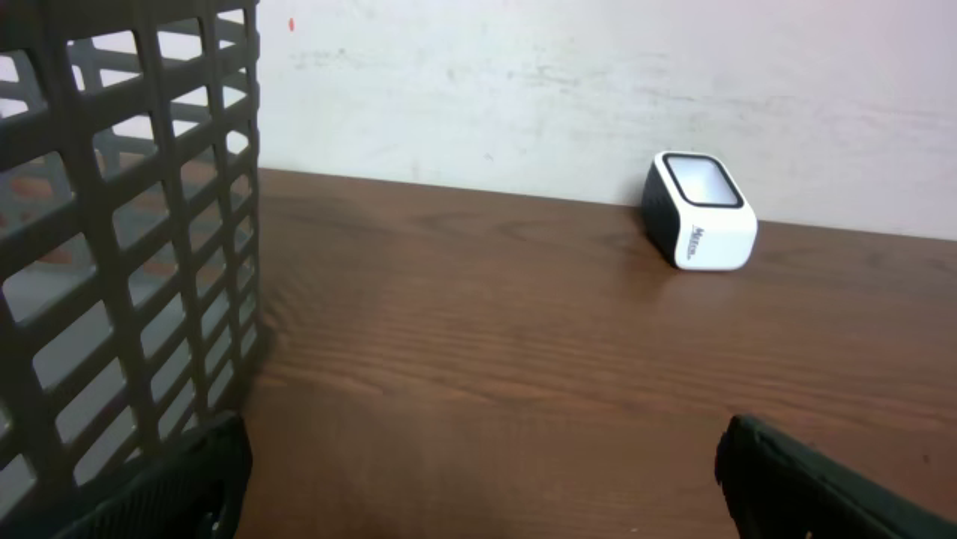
[request] Pushing the white barcode scanner rightward: does that bring it nearer the image centre?
[reply] no
[request] If this photo were rotated 90 degrees counterclockwise, would the white barcode scanner end up nearer the bottom or top?
[reply] top
